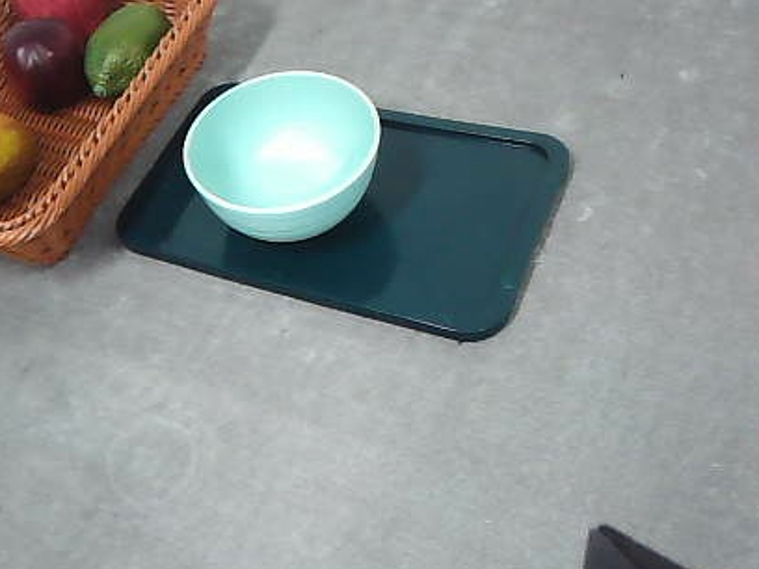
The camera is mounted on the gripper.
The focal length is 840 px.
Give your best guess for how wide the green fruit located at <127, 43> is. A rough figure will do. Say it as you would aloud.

Four centimetres.

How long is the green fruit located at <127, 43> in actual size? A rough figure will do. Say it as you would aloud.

Seven centimetres.

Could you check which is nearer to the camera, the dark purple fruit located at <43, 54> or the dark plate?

The dark plate.

